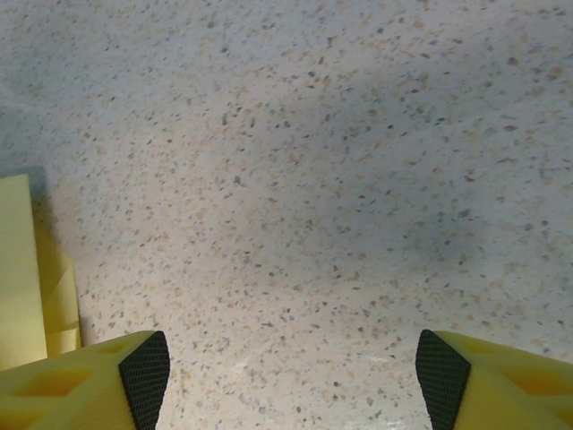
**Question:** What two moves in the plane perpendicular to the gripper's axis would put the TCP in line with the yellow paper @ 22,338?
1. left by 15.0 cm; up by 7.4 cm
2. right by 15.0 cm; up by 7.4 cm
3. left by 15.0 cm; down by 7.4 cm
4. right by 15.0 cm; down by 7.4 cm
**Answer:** 3.

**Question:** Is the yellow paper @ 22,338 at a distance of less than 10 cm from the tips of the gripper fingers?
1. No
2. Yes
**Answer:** 1.

